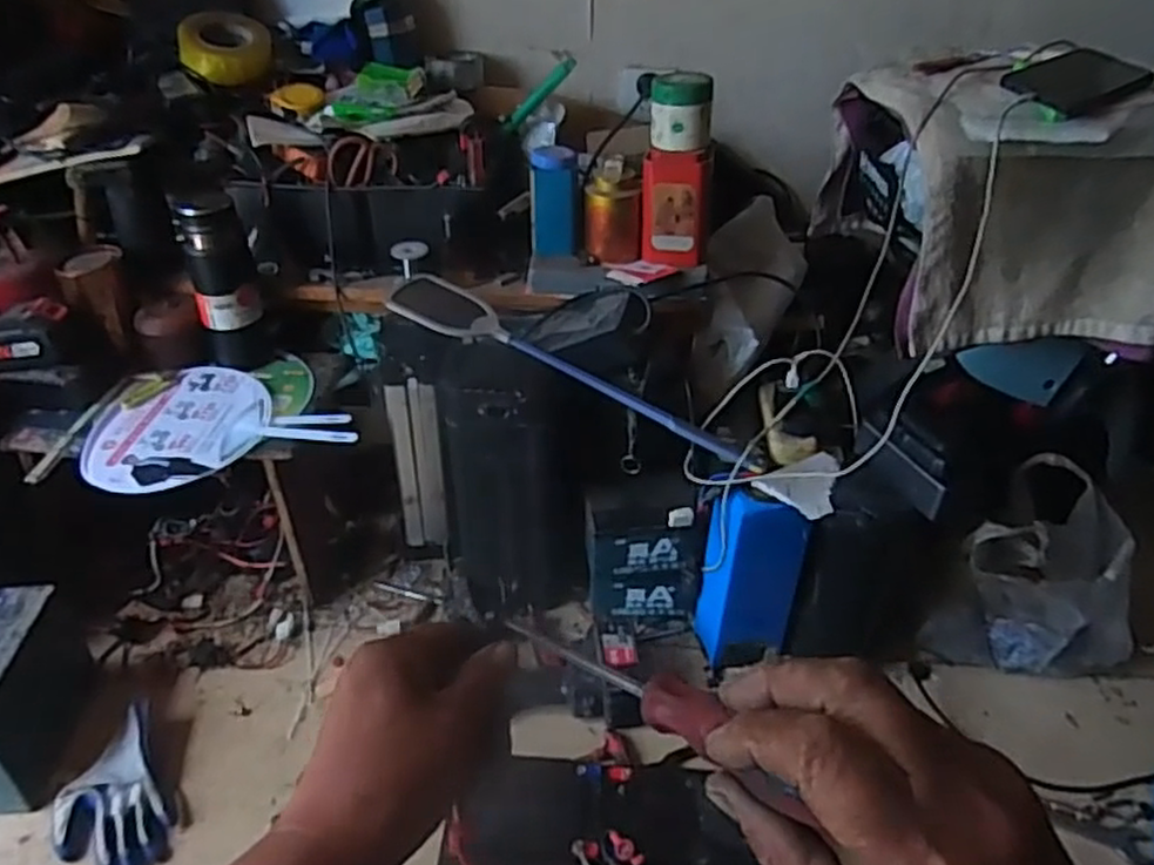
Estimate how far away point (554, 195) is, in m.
1.08
